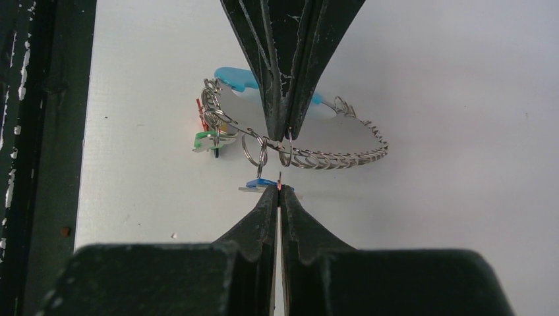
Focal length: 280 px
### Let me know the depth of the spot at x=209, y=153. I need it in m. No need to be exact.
0.25 m

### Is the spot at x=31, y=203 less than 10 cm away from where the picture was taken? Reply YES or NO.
NO

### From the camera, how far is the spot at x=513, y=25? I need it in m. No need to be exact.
0.41 m

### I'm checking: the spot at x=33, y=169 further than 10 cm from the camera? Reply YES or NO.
YES

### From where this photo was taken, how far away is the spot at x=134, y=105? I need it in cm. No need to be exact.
24 cm

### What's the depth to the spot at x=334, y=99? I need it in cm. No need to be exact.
30 cm

